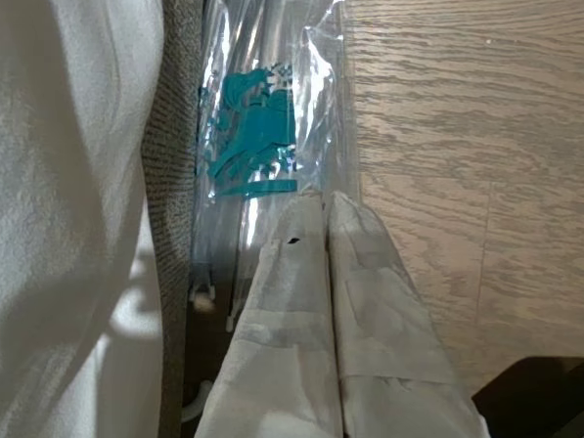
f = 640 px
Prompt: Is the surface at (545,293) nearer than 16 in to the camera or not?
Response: no

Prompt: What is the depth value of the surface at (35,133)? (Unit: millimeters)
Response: 159 mm

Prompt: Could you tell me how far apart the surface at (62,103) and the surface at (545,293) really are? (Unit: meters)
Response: 0.526 m

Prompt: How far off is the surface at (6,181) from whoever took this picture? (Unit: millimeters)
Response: 151 mm

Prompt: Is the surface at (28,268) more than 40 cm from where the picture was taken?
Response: no

